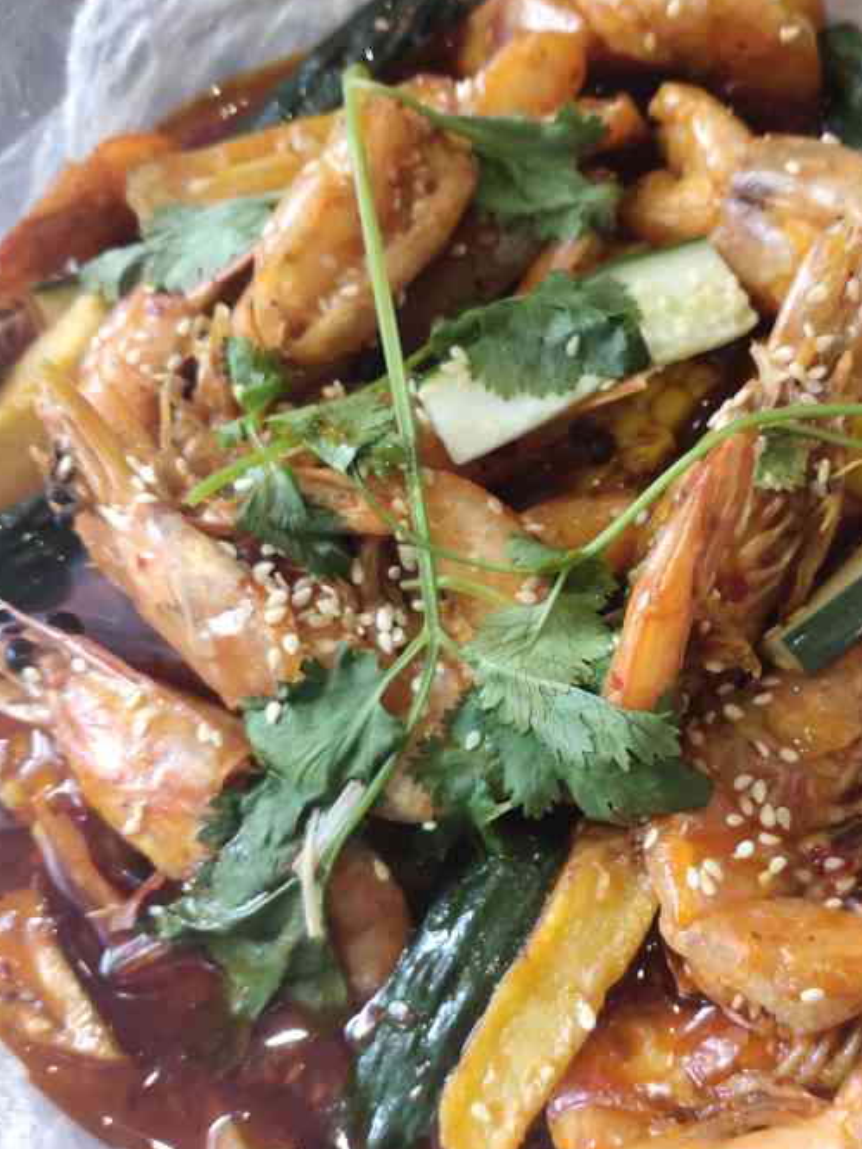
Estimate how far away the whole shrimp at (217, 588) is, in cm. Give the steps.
Opposite edges: (41, 401), (392, 652)
Actual size ~ 7.1 cm
Size in pixels = sqrt((392 - 41)**2 + (652 - 401)**2) = 432 px
Focal length ~ 1260 px
Distance = focal length * actual size / size in pixels = 1260 * 7.1 / 432 = 20.7 cm
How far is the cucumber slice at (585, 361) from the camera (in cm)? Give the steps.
Opposite edges: (420, 414), (731, 270)
Actual size ~ 5.9 cm
Size in pixels = sqrt((731 - 420)**2 + (414 - 270)**2) = 343 px
Distance = focal length * actual size / size in pixels = 1260 * 5.9 / 343 = 21.7 cm
